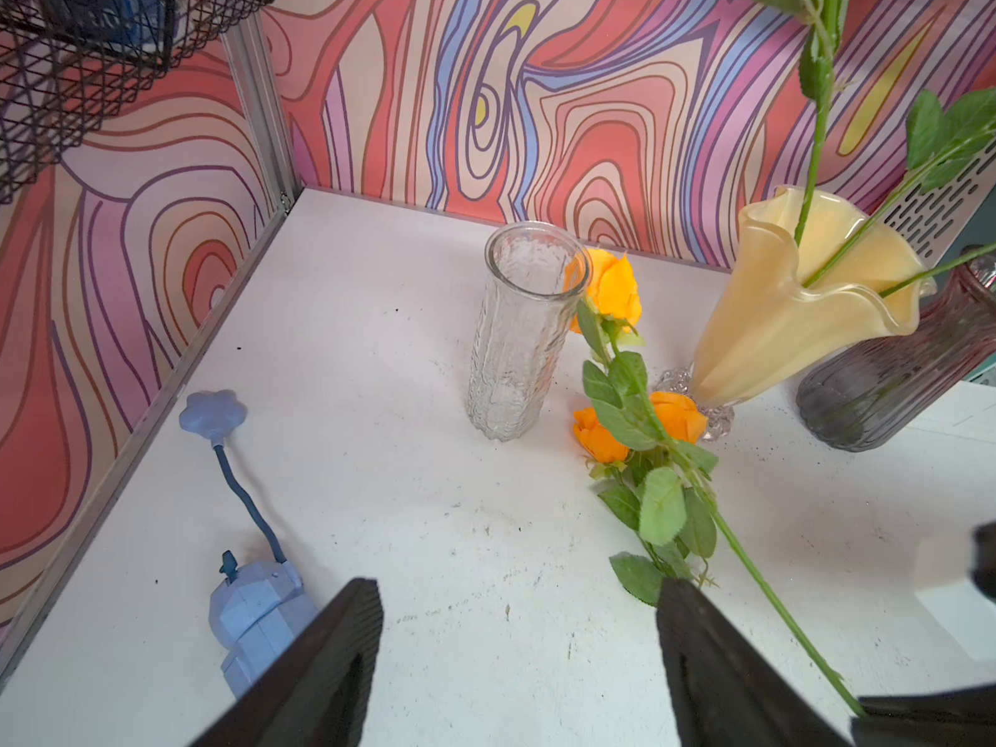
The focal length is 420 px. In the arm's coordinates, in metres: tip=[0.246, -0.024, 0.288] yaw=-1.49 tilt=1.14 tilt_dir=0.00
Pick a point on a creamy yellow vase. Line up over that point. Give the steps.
Creamy yellow vase: at (774, 326)
Going straight down, the gripper lands at: (449, 683)
Error right in the picture ≈ 0.222 m
Error up in the picture ≈ 0.206 m
Picture right, in the arm's axes = (cos(yaw), sin(yaw)) = (cos(-1.49), sin(-1.49)) = (0.081, -0.997)
Picture up, in the arm's axes = (-sin(yaw), cos(yaw)) = (0.997, 0.081)
Move = error right * picture right + error up * picture up = 0.222 * (0.081, -0.997) + 0.206 * (0.997, 0.081) = (0.223, -0.205) m
Target = tip + move = (0.246, -0.024) + (0.223, -0.205) = (0.469, -0.229) m
Distance to move = sqrt(0.223^2 + (-0.205)^2) = 0.303 m
Lined up to begin with (within 0.02 m)? 0.303 >= 0.02, so no
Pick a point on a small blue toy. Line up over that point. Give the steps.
Small blue toy: at (261, 607)
Going straight down, the gripper lands at: (449, 683)
Error right in the picture ≈ -0.128 m
Error up in the picture ≈ 0.034 m
Picture right, in the arm's axes = (cos(yaw), sin(yaw)) = (cos(-1.49), sin(-1.49)) = (0.081, -0.997)
Picture up, in the arm's axes = (-sin(yaw), cos(yaw)) = (0.997, 0.081)
Move = error right * picture right + error up * picture up = -0.128 * (0.081, -0.997) + 0.034 * (0.997, 0.081) = (0.024, 0.130) m
Target = tip + move = (0.246, -0.024) + (0.024, 0.130) = (0.270, 0.106) m
Distance to move = sqrt(0.024^2 + 0.130^2) = 0.132 m
Lined up to begin with (within 0.02 m)? 0.132 >= 0.02, so no
